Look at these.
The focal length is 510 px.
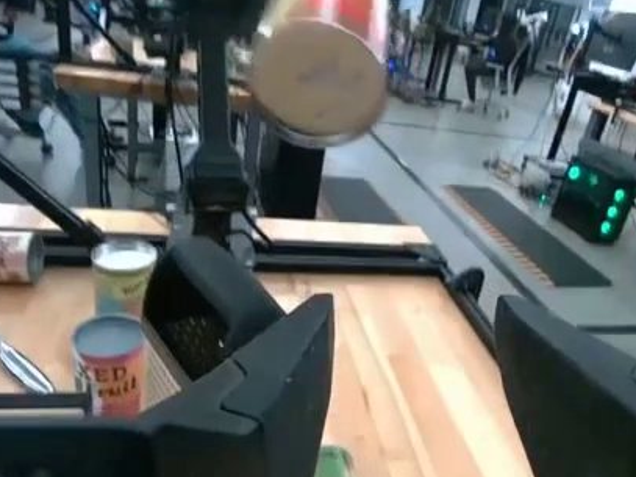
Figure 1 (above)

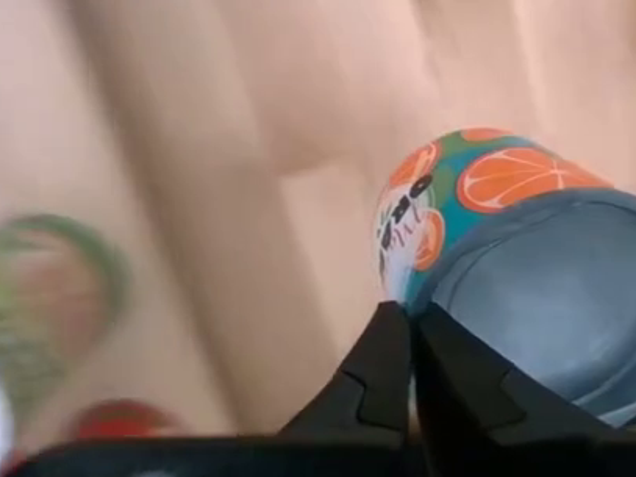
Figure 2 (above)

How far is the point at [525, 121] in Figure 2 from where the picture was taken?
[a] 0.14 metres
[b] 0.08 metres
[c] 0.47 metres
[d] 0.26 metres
[d]

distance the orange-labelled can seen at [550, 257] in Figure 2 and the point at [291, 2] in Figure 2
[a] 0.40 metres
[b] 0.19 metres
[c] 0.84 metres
[b]

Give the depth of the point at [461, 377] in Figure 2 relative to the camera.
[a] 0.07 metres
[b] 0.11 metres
[a]

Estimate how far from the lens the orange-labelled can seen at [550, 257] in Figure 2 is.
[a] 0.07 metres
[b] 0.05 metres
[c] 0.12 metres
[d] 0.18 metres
[c]

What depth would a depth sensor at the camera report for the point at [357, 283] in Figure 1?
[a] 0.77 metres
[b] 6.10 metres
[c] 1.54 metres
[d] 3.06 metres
[a]

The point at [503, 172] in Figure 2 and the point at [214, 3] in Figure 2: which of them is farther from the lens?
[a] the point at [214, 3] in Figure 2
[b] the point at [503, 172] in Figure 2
[a]

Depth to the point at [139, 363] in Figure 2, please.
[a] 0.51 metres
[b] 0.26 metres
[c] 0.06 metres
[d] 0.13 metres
[b]

